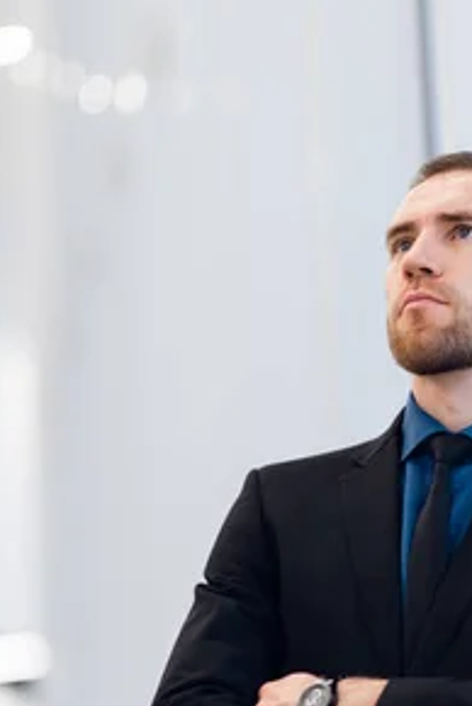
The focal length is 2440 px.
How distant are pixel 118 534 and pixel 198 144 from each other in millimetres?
1313

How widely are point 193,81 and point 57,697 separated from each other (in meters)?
2.33

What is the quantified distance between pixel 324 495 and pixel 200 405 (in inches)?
121

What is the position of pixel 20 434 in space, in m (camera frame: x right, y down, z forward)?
(-1.16, 0.44, 13.12)

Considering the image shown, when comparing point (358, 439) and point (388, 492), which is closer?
point (388, 492)

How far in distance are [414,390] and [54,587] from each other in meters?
5.01

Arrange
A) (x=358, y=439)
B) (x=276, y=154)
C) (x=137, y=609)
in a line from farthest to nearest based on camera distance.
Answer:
1. (x=137, y=609)
2. (x=276, y=154)
3. (x=358, y=439)

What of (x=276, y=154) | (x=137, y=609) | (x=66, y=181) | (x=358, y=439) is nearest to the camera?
(x=358, y=439)

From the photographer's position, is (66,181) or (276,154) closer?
(276,154)

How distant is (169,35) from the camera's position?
21.0 feet

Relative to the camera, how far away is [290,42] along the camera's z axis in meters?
5.31

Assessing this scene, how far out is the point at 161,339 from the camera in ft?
20.7

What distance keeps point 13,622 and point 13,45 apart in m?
3.67

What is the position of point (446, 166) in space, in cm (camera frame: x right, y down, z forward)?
(24, -21, 277)

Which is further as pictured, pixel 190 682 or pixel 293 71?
pixel 293 71

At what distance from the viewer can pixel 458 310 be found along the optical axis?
2632mm

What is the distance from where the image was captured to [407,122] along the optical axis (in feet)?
15.1

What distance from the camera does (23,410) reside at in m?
13.2

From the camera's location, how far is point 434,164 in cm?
279

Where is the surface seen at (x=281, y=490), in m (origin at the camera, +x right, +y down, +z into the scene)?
(0.05, 0.16, 2.75)

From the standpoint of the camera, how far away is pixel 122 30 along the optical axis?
7.04 metres

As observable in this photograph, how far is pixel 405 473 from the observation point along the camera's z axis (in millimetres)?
2703

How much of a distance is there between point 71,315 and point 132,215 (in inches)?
32.1
